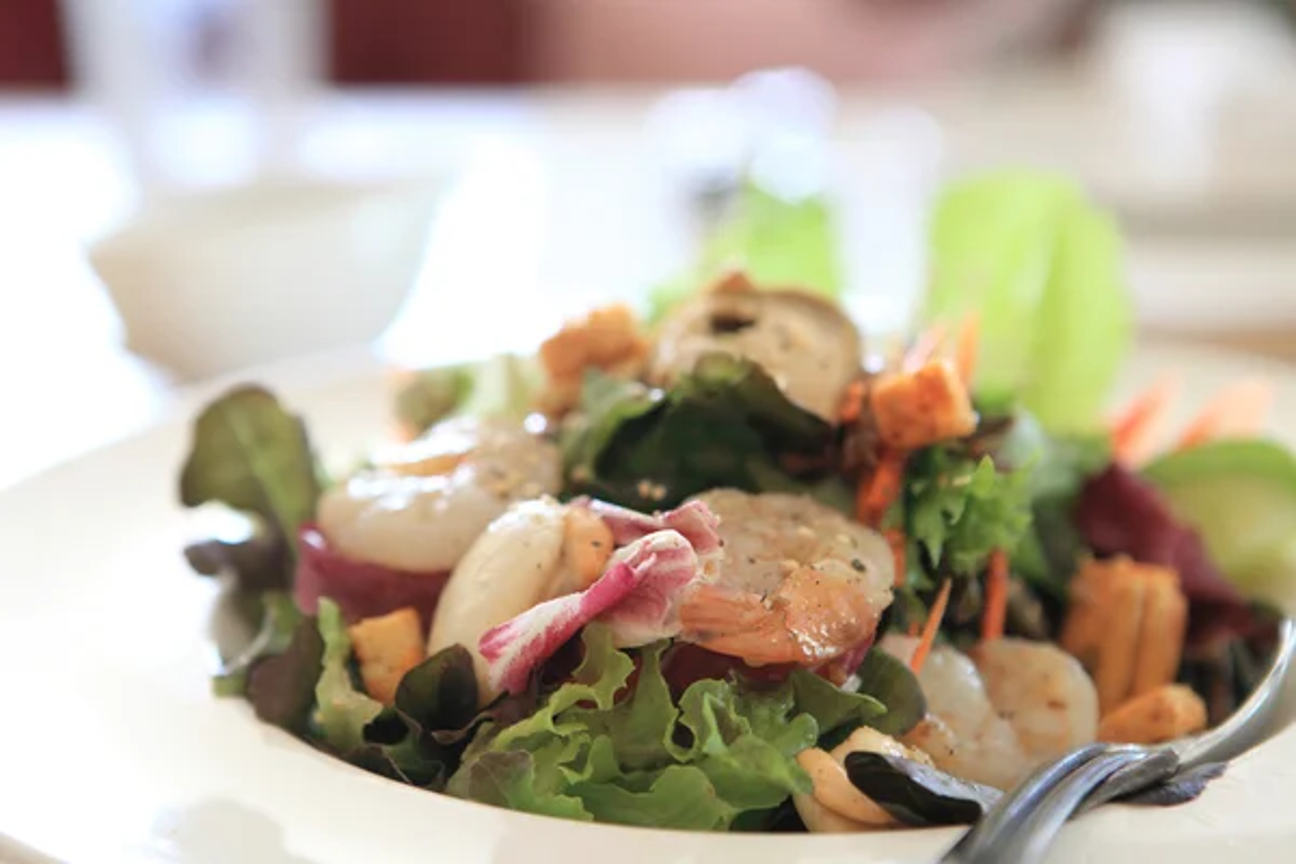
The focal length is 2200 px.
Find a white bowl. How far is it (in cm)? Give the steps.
Location: (262, 271)
Edge pixels: (115, 297), (426, 240)
Size in the image = sqrt((426 - 115)^2 + (297 - 240)^2) = 316 px
Actual size: about 9.7 cm
Depth = focal length * actual size / size in the image = 2200 * 9.7 / 316 = 67.5 cm
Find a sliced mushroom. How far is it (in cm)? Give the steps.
Location: (765, 340)
Edge pixels: (664, 325), (860, 357)
Size in the image = sqrt((860 - 664)^2 + (357 - 325)^2) = 199 px
Actual size: about 4.5 cm
Depth = focal length * actual size / size in the image = 2200 * 4.5 / 199 = 49.7 cm
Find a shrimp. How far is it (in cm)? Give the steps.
Location: (437, 493)
Edge pixels: (329, 541), (554, 446)
Size in the image = sqrt((554 - 329)^2 + (541 - 446)^2) = 244 px
Actual size: about 5.3 cm
Depth = focal length * actual size / size in the image = 2200 * 5.3 / 244 = 47.8 cm
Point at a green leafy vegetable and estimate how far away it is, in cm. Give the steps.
Location: (642, 748)
Edge pixels: (465, 757), (811, 744)
Size in the image = sqrt((811 - 465)^2 + (757 - 744)^2) = 346 px
Actual size: about 6.6 cm
Depth = focal length * actual size / size in the image = 2200 * 6.6 / 346 = 42.0 cm
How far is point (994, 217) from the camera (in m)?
0.624
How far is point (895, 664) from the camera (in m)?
0.443
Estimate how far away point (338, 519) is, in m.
0.480
